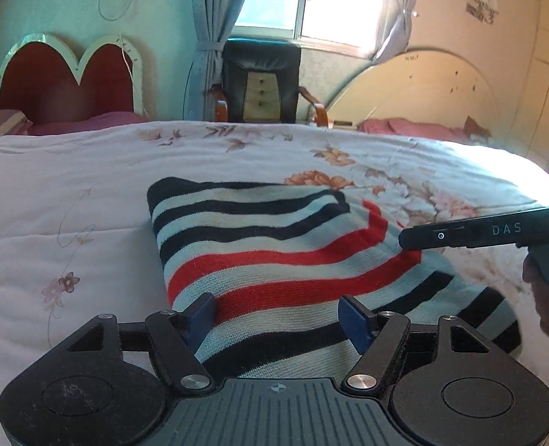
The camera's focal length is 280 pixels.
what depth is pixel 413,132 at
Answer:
181.0 cm
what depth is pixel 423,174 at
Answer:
51.4 cm
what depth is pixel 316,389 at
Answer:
6.0 cm
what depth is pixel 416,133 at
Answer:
180.4 cm
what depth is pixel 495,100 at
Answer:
193.1 cm
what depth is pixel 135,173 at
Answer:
38.4 cm
